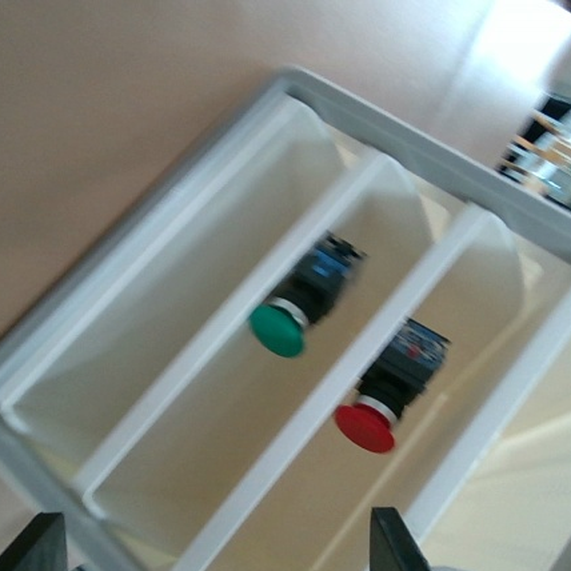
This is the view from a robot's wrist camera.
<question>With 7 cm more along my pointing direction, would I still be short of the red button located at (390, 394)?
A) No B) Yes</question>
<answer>B</answer>
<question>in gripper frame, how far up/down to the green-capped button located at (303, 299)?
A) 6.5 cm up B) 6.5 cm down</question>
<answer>A</answer>
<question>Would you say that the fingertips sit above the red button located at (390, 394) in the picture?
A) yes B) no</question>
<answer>B</answer>
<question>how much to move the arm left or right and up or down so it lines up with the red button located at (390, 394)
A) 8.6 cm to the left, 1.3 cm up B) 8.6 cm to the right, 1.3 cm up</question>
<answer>B</answer>
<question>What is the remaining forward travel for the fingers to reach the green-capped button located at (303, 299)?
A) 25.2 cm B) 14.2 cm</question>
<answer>B</answer>
